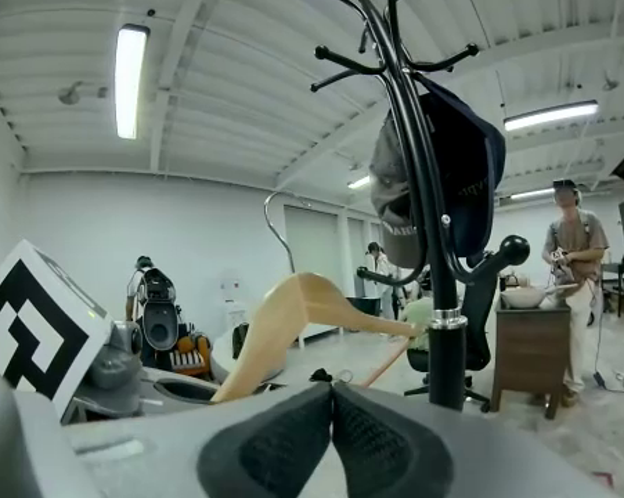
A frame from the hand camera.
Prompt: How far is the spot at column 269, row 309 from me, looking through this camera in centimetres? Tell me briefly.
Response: The spot at column 269, row 309 has a depth from the camera of 16 centimetres.

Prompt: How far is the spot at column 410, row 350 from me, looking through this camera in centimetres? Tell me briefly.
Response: The spot at column 410, row 350 has a depth from the camera of 139 centimetres.

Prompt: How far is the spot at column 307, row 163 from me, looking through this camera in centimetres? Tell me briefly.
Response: The spot at column 307, row 163 has a depth from the camera of 302 centimetres.

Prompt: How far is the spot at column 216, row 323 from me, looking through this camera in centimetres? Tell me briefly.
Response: The spot at column 216, row 323 has a depth from the camera of 282 centimetres.

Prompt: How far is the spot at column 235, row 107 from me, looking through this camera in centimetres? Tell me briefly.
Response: The spot at column 235, row 107 has a depth from the camera of 211 centimetres.

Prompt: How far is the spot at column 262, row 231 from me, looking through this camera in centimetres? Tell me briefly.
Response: The spot at column 262, row 231 has a depth from the camera of 358 centimetres.

